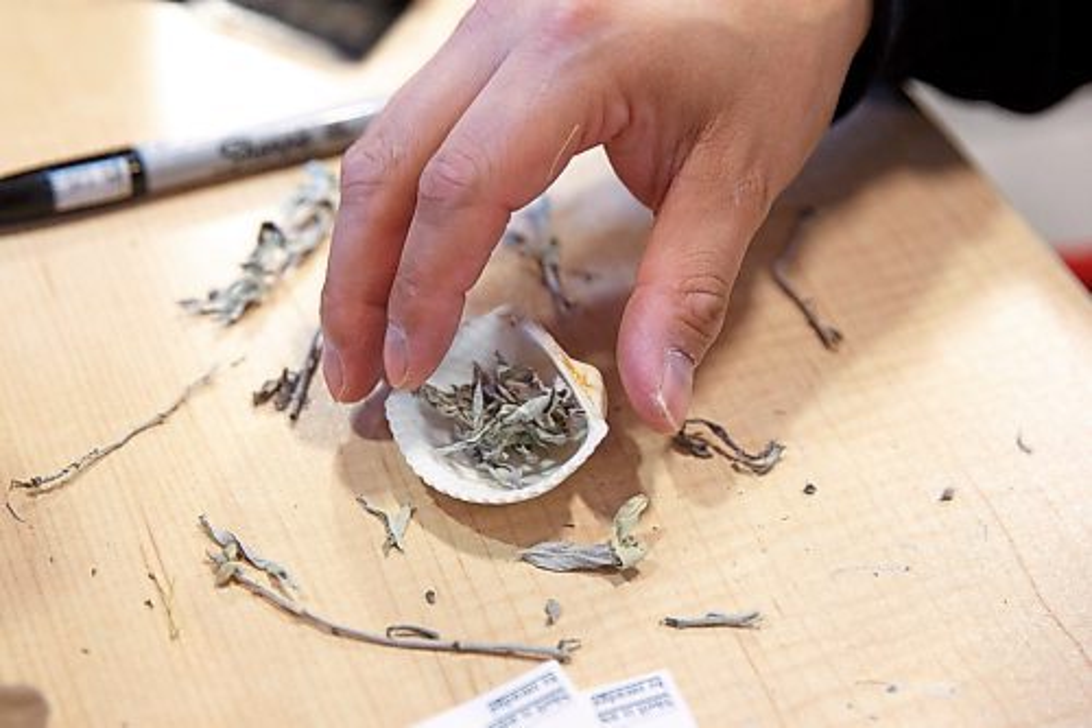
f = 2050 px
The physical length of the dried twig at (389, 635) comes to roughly 76 millimetres.
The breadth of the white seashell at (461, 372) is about 46 millimetres.
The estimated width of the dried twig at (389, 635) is 3 millimetres.
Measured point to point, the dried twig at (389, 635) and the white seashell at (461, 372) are 72 millimetres apart.
